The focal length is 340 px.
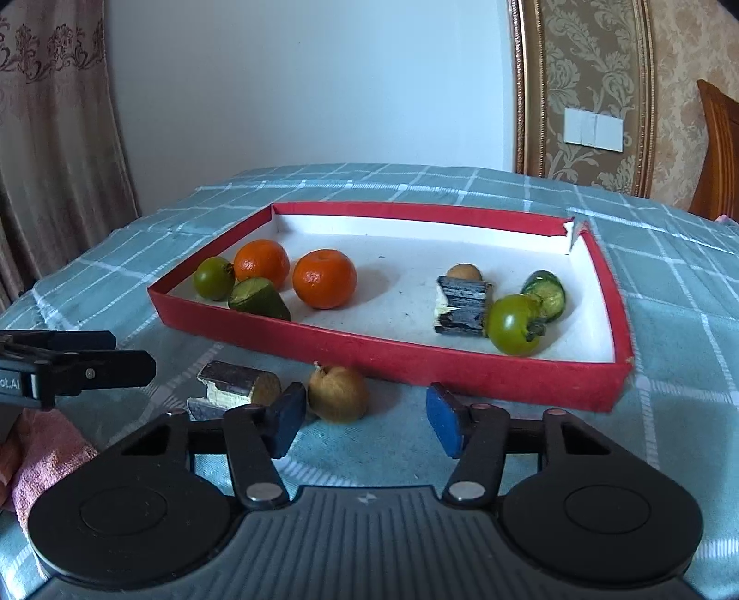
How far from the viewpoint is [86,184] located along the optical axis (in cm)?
79.3

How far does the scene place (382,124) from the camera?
31.50 inches

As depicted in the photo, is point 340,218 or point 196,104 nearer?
point 340,218

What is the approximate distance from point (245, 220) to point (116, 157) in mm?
1018

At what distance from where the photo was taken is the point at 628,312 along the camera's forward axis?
0.206m

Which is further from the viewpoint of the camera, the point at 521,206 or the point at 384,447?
the point at 521,206

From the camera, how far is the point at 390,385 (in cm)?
17.8

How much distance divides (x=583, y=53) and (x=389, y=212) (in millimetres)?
726

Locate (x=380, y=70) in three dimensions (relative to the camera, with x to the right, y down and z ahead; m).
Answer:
(0.034, -0.595, 0.717)

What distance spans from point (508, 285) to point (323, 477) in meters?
0.189

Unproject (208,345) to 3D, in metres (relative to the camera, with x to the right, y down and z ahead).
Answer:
(-0.108, 0.026, 0.218)

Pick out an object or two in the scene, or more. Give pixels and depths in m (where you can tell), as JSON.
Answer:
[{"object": "brown longan-like fruit", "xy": [338, 394], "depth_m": 0.152}, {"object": "pink towel", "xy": [41, 456]}, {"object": "red tray", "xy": [462, 364], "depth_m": 0.151}, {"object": "small brown fruit", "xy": [464, 272]}]

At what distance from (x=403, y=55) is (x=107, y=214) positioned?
41.27 inches

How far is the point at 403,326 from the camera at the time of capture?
0.714 feet

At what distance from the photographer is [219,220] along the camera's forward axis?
444 mm

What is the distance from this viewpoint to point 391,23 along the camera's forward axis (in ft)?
2.092

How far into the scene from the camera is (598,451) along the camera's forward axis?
0.212ft
